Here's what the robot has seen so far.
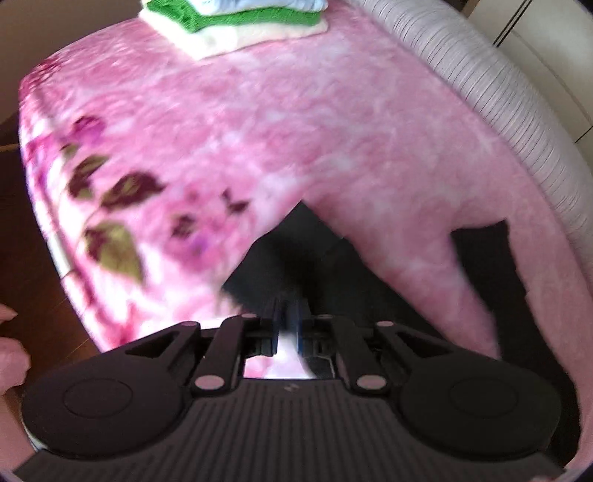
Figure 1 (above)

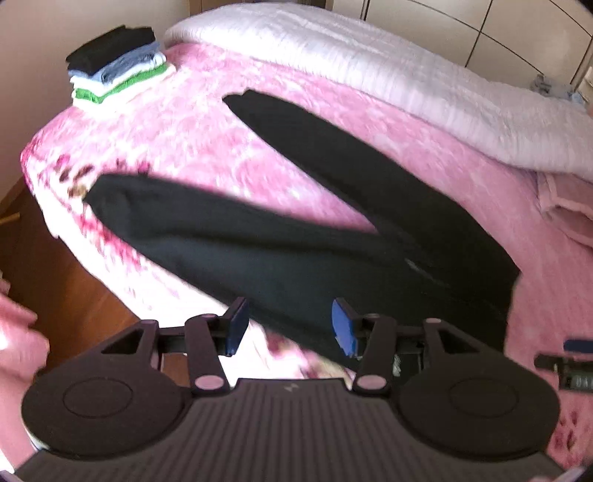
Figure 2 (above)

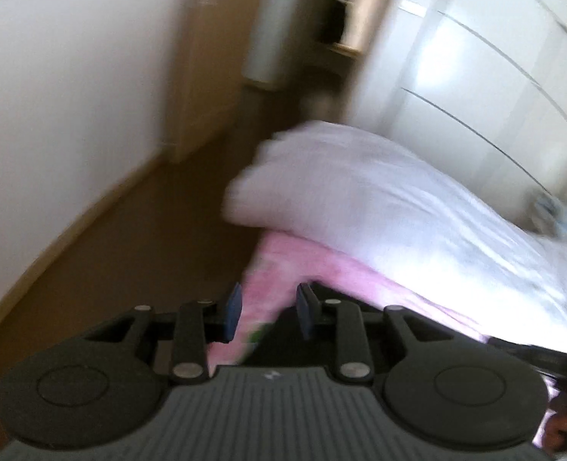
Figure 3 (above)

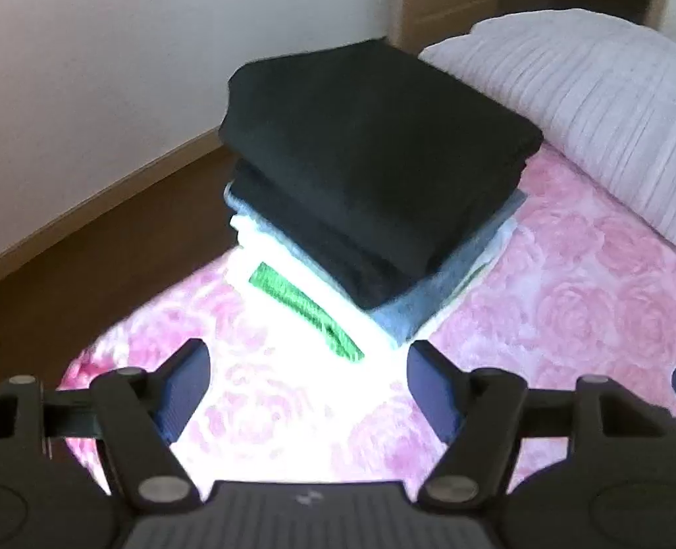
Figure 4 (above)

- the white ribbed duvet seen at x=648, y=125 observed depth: 69.3 centimeters
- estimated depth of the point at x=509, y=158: 42.2 centimeters
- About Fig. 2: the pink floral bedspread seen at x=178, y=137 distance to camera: 60.6 centimeters
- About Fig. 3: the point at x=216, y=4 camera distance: 106.7 centimeters
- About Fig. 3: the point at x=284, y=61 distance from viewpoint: 274.3 centimeters
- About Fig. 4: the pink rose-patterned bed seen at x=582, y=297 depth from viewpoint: 65.4 centimeters
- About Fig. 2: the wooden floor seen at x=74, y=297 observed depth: 95.1 centimeters
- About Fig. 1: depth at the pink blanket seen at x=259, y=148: 29.7 centimeters
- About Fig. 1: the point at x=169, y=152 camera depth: 26.0 centimeters
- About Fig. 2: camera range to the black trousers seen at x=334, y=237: 47.5 centimeters
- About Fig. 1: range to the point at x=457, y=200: 37.5 centimeters
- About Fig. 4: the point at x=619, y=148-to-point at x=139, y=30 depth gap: 44.5 centimeters
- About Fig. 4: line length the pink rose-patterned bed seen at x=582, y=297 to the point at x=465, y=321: 19.6 centimeters
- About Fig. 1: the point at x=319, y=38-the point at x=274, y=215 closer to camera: the point at x=274, y=215
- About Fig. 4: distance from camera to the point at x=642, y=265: 68.9 centimeters
